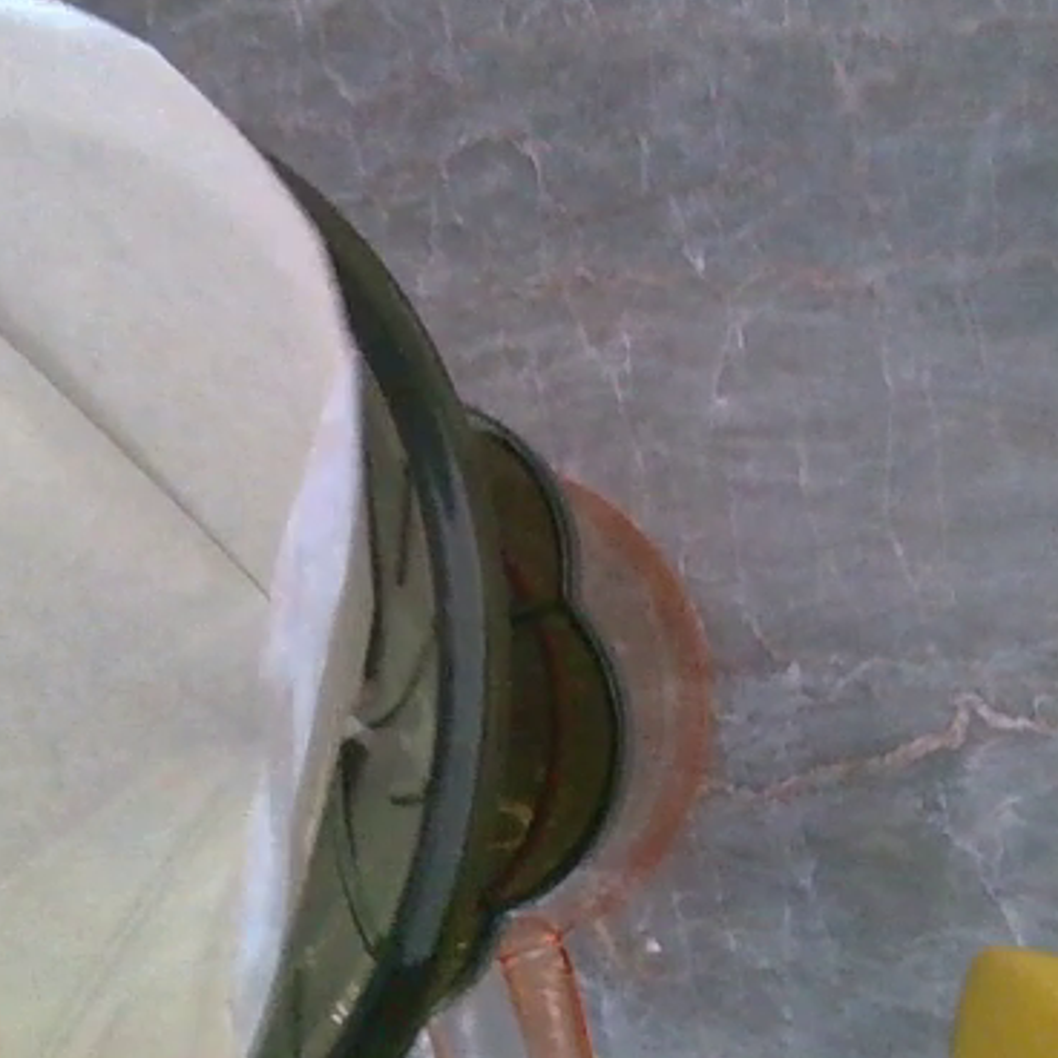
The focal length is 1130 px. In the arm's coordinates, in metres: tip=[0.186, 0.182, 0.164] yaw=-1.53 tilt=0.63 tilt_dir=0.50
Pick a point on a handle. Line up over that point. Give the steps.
Handle: pixel (527, 1007)
Where the gripper would land: (689, 816)
Error right in the image ~ -0.034 m
Error up in the image ~ -0.039 m
Image right, in the arm's axes = (cos(yaw), sin(yaw)) = (cos(-1.53), sin(-1.53)) = (0.041, -0.999)
Image up, in the arm's axes = (-sin(yaw), cos(yaw)) = (0.999, 0.041)
Move = error right * image right + error up * image up = -0.034 * (0.041, -0.999) + (-0.039) * (0.999, 0.041) = (-0.040, 0.032) m
Goal = tip + move = (0.186, 0.182) + (-0.040, 0.032) = (0.146, 0.214) m
Length of the move = sqrt((-0.040)**2 + 0.032**2) = 0.051 m
Lined up to begin with (within 0.02 m)? 0.051 >= 0.02, so no
